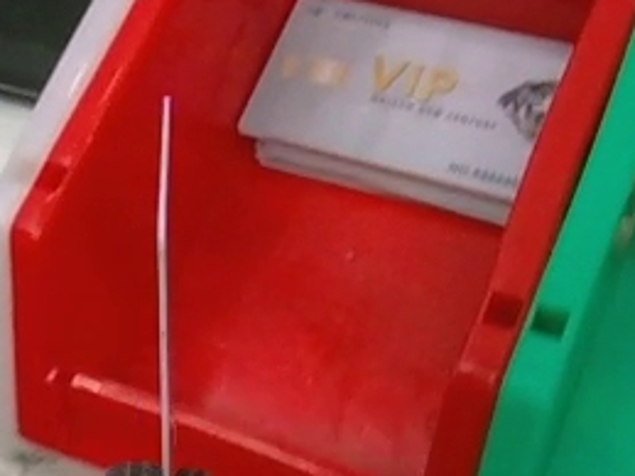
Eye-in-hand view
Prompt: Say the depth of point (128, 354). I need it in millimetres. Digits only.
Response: 303

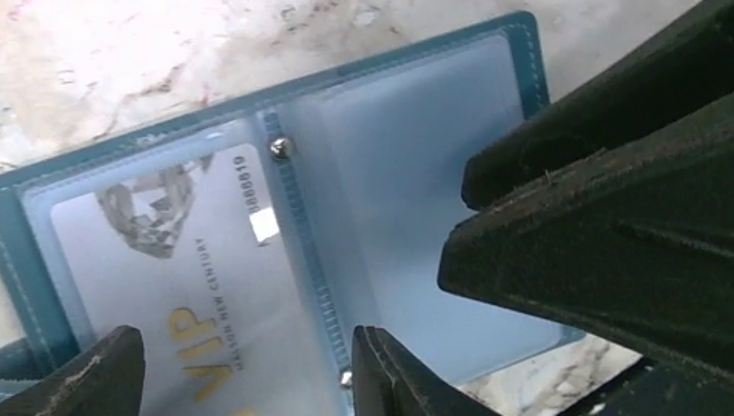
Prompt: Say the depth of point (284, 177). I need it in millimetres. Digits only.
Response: 175

